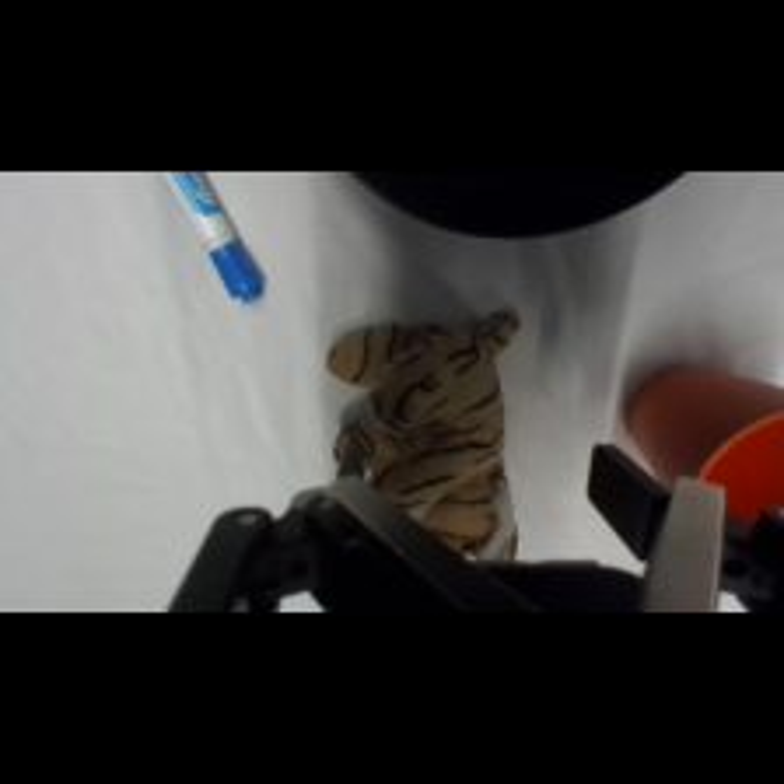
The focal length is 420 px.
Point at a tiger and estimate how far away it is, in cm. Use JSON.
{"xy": [428, 435], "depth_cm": 20.6}
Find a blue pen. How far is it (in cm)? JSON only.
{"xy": [190, 190], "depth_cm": 19.8}
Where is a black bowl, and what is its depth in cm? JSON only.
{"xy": [509, 204], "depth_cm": 17.3}
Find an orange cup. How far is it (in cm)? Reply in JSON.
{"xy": [701, 421], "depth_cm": 17.7}
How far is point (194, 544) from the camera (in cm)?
29.1
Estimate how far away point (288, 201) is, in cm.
21.2
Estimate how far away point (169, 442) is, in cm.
26.4
